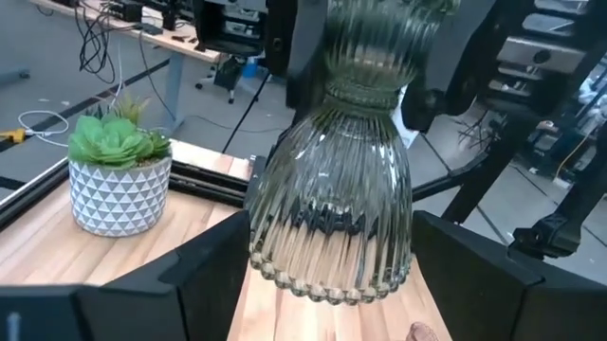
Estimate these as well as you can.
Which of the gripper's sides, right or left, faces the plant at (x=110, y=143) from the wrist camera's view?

left

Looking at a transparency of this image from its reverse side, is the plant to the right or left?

right

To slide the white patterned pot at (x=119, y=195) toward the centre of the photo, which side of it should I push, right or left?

left

